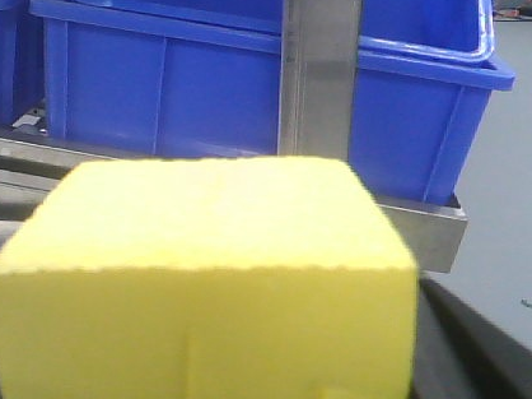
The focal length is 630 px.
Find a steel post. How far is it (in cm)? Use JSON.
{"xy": [321, 8], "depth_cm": 51.4}
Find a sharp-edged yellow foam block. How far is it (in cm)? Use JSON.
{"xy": [203, 263], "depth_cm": 7.5}
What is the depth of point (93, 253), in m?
0.078
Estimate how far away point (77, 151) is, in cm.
65.7
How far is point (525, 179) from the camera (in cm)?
229.2
